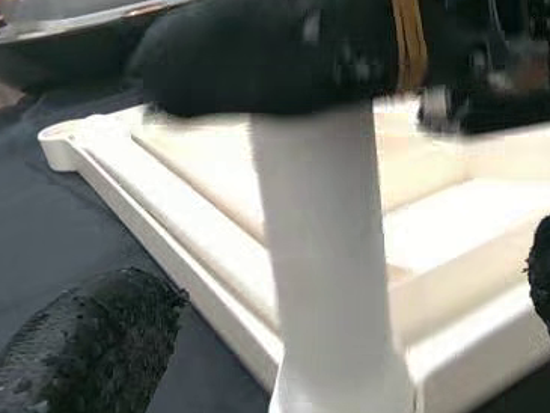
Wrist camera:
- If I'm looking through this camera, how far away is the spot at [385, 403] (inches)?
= 7.2
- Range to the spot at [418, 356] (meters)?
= 0.219
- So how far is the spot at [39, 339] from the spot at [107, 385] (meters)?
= 0.010
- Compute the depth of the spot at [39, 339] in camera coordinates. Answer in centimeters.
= 7.3
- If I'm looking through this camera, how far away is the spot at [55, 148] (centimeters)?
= 55.3
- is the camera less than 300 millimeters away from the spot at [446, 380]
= yes
